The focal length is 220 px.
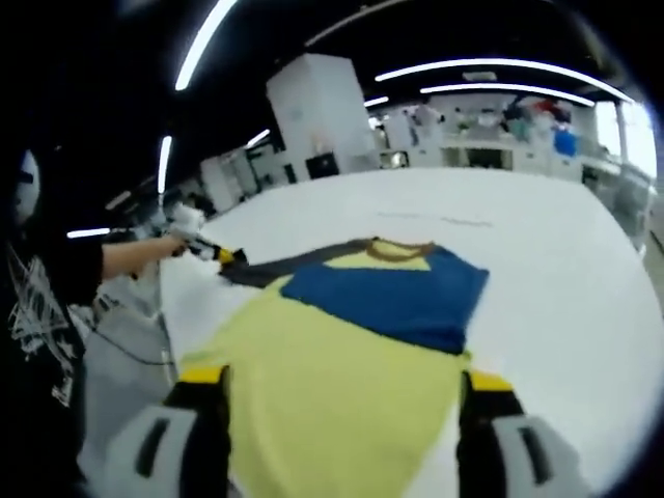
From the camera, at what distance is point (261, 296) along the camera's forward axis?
38.6cm

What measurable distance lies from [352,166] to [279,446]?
10.186ft

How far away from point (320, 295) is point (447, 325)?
0.639ft

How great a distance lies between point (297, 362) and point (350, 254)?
0.24 meters

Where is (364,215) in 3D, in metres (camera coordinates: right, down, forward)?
(0.066, -0.149, 0.593)

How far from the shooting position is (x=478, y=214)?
0.42 meters

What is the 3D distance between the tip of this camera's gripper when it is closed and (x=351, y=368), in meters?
0.10

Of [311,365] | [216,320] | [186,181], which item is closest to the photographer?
[311,365]

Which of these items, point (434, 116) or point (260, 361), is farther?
point (434, 116)

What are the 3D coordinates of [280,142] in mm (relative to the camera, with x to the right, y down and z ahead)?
(-967, -2018, 2966)

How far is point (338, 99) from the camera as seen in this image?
240.6 centimetres

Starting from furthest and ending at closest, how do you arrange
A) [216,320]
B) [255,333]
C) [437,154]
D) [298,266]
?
[437,154] → [298,266] → [216,320] → [255,333]

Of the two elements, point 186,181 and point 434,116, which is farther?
point 186,181

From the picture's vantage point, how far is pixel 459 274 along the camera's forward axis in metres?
0.28

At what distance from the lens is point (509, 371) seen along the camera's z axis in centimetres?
14.8

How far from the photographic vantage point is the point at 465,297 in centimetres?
24.0

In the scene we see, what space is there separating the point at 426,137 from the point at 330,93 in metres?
1.48

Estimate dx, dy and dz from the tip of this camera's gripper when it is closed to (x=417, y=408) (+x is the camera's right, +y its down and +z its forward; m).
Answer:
(0.058, 0.071, 0.031)

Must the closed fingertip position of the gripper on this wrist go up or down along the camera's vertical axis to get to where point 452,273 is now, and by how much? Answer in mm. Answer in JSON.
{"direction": "up", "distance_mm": 48}

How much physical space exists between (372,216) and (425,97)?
6.50 m

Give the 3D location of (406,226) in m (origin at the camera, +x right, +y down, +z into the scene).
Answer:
(0.145, -0.094, 0.466)

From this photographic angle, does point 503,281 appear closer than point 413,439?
No

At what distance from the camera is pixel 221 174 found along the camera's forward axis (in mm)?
4842

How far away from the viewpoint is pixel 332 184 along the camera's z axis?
114.2 centimetres

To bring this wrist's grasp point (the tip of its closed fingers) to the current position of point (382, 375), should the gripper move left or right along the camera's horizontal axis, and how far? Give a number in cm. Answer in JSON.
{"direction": "right", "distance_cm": 3.1}

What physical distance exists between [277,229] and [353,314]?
520 mm

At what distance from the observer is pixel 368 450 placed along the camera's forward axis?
0.448ft
